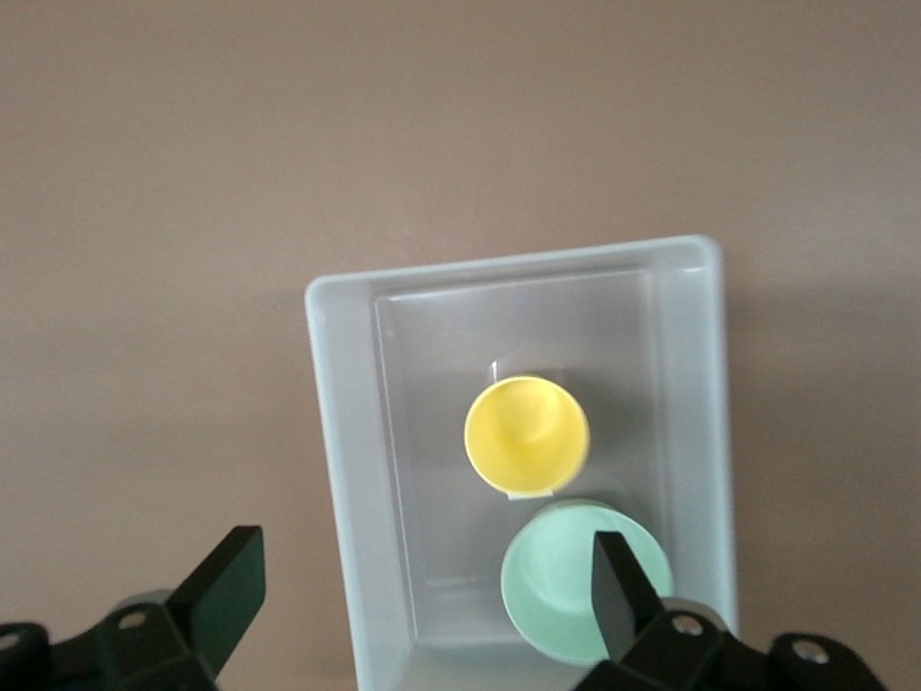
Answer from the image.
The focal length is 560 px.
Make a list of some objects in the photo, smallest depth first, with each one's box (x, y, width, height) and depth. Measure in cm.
1. yellow cup: [465, 376, 124, 119], 40.3 cm
2. white plastic bin: [307, 236, 430, 455], 40.8 cm
3. mint green cup: [501, 500, 172, 165], 42.9 cm

